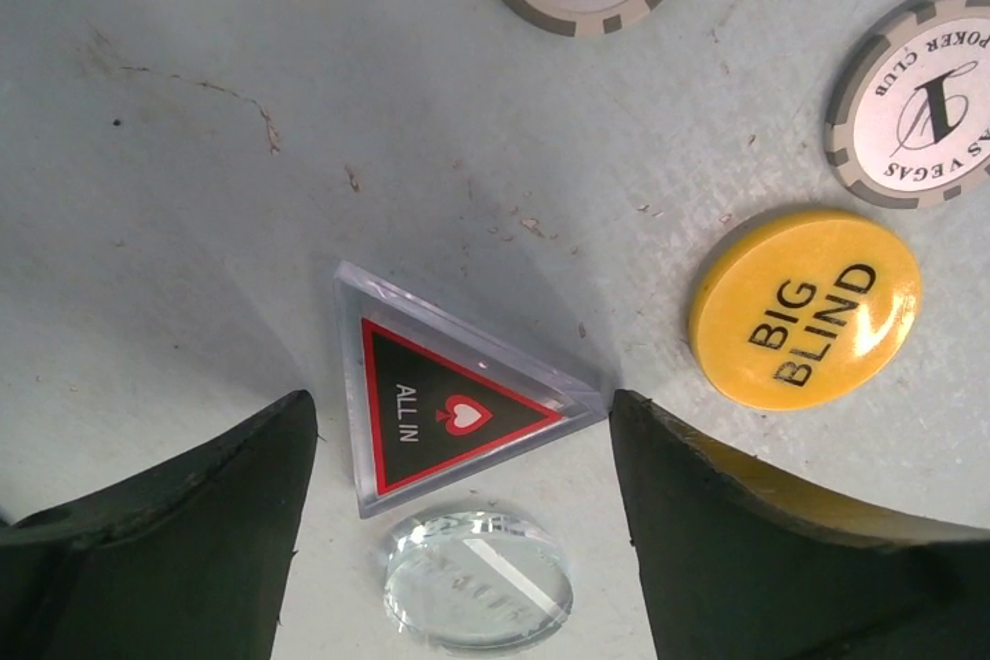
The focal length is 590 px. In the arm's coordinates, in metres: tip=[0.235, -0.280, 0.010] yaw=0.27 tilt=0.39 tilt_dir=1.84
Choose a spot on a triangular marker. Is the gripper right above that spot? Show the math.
Triangular marker: at (458, 402)
Where the gripper would land: (461, 402)
Error right in the image ≈ -0.001 m
Error up in the image ≈ 0.003 m
Image right, in the arm's axes = (cos(yaw), sin(yaw)) = (cos(0.27), sin(0.27)) = (0.964, 0.267)
Image up, in the arm's axes = (-sin(yaw), cos(yaw)) = (-0.267, 0.964)
Move = error right · image right + error up · image up = -0.001 · (0.964, 0.267) + 0.003 · (-0.267, 0.964) = (-0.002, 0.003) m
Goal = tip + move = (0.235, -0.280) + (-0.002, 0.003) = (0.233, -0.277) m
Distance to move = √((-0.002)² + 0.003²) = 0.004 m
Lined up (within 0.02 m)? 0.004 < 0.02, so yes
